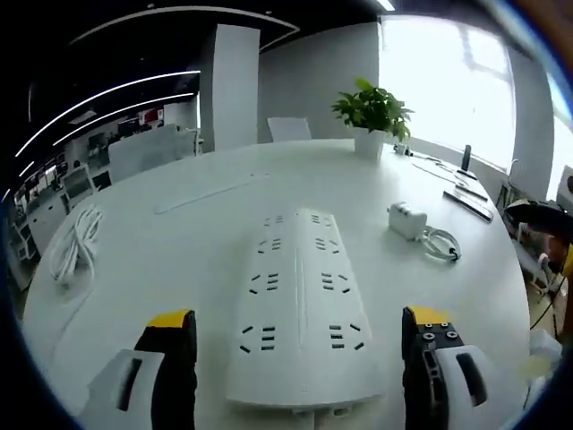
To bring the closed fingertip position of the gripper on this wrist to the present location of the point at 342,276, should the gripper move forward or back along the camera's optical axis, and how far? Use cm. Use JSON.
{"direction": "forward", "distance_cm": 2.2}

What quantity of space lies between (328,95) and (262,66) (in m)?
1.780

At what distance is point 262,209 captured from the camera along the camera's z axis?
299mm

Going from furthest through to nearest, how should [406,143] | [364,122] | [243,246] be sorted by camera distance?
[406,143] → [364,122] → [243,246]

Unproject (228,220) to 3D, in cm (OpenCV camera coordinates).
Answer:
(-9.7, -0.5, 26.9)

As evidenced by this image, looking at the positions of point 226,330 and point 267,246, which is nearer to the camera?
point 226,330

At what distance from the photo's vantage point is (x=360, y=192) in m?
0.372

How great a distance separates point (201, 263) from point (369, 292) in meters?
0.176

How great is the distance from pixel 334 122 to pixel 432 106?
53.30 inches

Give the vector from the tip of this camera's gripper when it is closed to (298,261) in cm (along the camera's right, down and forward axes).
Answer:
(0.6, -2.1, 2.7)

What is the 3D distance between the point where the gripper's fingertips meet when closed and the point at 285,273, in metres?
0.021

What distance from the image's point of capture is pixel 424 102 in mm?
1340

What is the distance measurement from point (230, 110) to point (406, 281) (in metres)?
2.737

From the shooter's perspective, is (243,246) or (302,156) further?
(302,156)

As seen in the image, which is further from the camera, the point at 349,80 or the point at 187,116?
the point at 187,116

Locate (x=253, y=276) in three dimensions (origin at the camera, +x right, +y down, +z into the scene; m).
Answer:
(-0.032, 0.041, 0.144)

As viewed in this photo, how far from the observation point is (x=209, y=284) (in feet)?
0.542

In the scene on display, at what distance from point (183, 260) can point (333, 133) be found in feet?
8.616

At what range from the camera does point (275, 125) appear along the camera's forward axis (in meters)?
1.244

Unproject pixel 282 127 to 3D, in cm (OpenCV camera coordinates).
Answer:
(-9.0, -72.1, 128.4)

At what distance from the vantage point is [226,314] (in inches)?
5.44

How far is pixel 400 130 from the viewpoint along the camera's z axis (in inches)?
25.06

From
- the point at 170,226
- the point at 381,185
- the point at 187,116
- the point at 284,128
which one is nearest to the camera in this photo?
the point at 170,226

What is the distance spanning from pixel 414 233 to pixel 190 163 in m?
0.768

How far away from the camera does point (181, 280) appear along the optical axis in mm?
165

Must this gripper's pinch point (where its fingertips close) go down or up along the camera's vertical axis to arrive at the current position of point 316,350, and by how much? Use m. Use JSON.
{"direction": "down", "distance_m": 0.019}

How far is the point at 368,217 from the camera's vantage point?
0.283 metres
